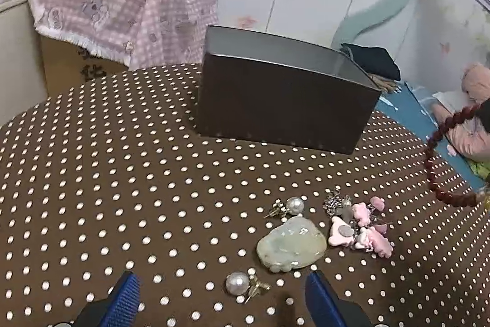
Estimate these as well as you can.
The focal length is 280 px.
- Horizontal direction for moving the pink checked cloth near <124, 4> to the pale green jade pendant? (left/right)
- Right
- In the wrist camera image, does the pink checked cloth near <124, 4> need to be moved right or left to be at the pearl earring?
- Right
- From what you can see, is the pale green jade pendant too wide to fit between fingers opened to 1 cm? (Y/N)
- Y
